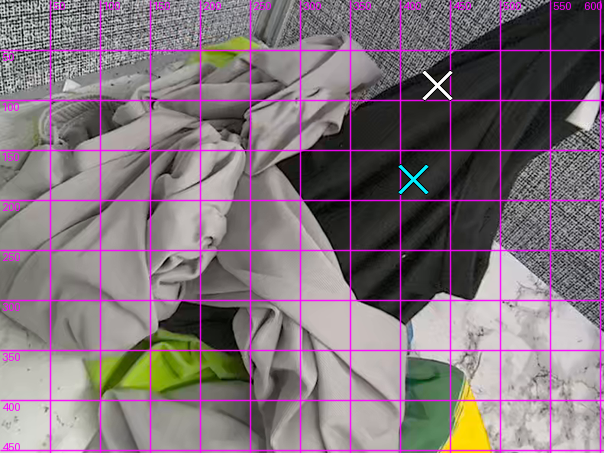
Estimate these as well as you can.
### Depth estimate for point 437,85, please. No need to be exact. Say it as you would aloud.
Thirty-three centimetres.

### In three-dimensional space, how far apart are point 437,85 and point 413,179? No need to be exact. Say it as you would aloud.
Six centimetres.

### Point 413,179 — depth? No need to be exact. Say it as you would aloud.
Thirty-three centimetres.

